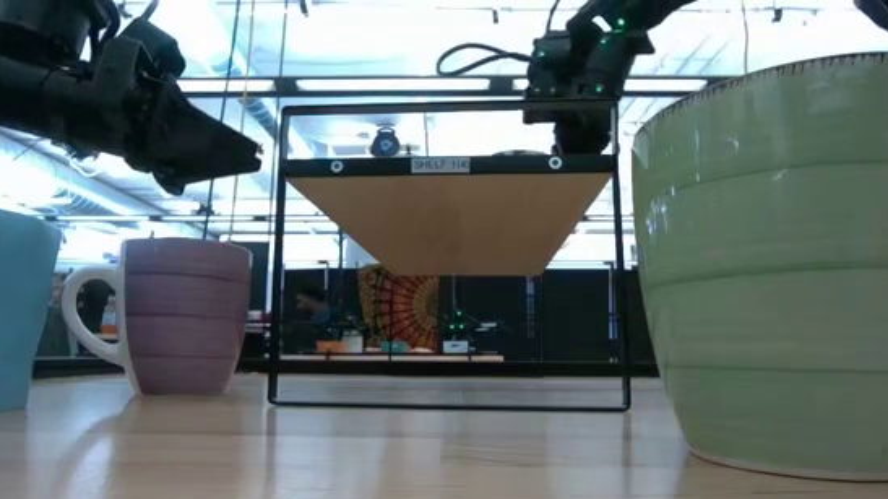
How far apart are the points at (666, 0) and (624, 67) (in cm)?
8.0
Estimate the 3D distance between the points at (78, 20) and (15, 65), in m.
0.064
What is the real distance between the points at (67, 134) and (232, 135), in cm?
12.2
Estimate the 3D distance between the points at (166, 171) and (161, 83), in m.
0.100
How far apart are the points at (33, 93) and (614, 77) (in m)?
0.571
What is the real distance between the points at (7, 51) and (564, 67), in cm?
56.8
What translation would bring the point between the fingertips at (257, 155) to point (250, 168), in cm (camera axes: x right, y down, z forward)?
-1.1, 0.8, 1.4
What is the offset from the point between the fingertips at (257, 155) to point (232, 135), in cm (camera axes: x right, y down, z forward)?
-1.0, -0.8, -2.8
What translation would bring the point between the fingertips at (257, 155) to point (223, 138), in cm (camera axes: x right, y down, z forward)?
-1.6, -0.5, -3.2
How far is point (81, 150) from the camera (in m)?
0.438
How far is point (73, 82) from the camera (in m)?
0.405
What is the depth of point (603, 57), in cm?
62.8
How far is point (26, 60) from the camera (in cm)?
40.4
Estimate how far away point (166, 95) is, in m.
0.395
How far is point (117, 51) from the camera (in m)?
0.352
